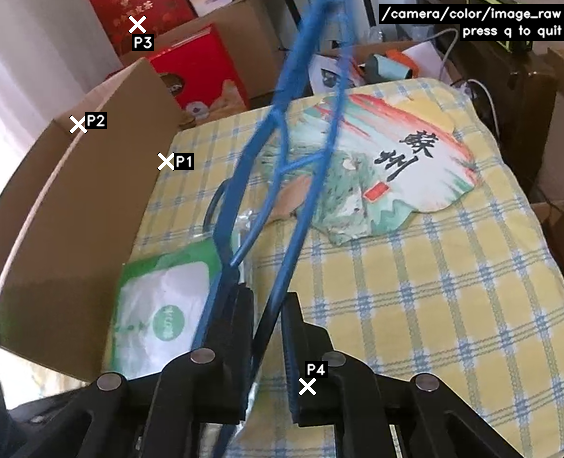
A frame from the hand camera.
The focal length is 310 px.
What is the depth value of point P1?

About 37.0 cm.

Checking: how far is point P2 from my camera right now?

About 42.1 cm.

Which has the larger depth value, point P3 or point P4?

Point P3.

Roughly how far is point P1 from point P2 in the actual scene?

About 22.9 cm.

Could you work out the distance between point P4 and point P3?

About 81.8 cm.

